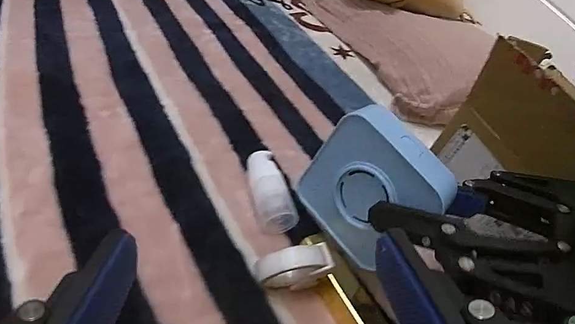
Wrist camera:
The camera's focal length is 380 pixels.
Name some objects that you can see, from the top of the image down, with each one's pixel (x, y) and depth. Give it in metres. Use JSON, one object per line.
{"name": "small white bottle", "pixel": [276, 211], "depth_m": 0.243}
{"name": "white tape roll", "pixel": [296, 267], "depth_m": 0.190}

